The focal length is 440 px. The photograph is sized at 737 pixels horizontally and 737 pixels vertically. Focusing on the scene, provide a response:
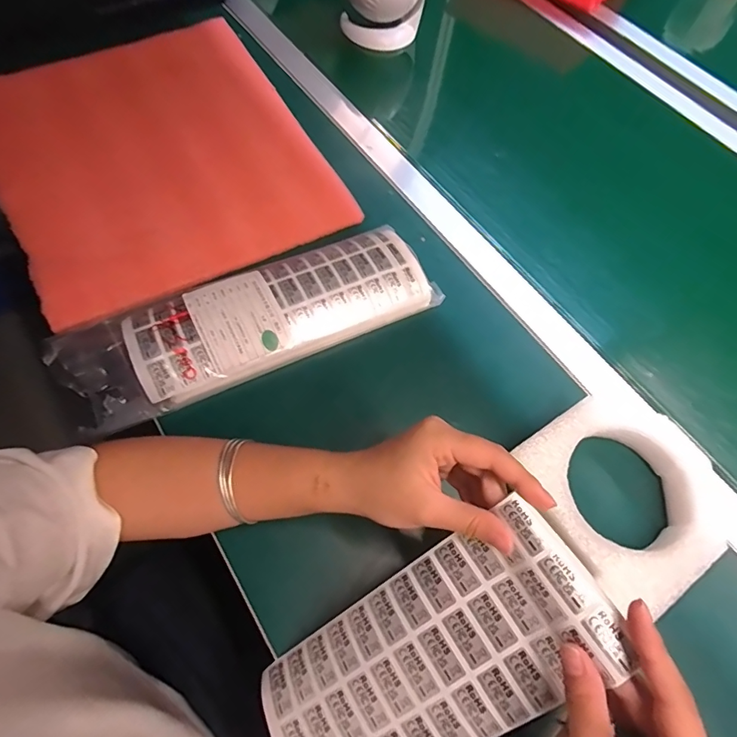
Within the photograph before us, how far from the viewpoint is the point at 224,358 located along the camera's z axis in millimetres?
391

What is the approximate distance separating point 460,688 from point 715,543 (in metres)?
0.226

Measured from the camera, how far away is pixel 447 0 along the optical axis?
0.907 metres

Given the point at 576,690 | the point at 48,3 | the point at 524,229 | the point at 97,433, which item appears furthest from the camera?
the point at 524,229

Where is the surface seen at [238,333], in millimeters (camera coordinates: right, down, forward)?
(-117, -31, 397)

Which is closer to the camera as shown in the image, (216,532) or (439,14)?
(216,532)

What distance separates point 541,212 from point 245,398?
0.989 m

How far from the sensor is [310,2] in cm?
134.5

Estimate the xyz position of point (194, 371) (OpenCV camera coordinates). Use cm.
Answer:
(-15.1, 0.2, 38.7)

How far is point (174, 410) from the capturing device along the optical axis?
38.9 centimetres

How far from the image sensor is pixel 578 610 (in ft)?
0.796

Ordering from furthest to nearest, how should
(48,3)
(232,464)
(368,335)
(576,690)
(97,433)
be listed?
(48,3) > (368,335) > (97,433) > (232,464) > (576,690)

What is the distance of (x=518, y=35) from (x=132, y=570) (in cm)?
114.8

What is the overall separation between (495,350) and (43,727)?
418 mm

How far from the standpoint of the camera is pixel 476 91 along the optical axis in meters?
1.033

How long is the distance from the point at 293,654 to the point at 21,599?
0.172m

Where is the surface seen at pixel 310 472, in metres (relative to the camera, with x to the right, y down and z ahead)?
(-0.040, 0.071, 0.306)

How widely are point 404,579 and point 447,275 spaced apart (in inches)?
12.09

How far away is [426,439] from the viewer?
27.3cm

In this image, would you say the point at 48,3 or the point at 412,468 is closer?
the point at 412,468

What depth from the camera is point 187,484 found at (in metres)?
0.319

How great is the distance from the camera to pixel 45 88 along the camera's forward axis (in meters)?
0.531

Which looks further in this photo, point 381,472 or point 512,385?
point 512,385
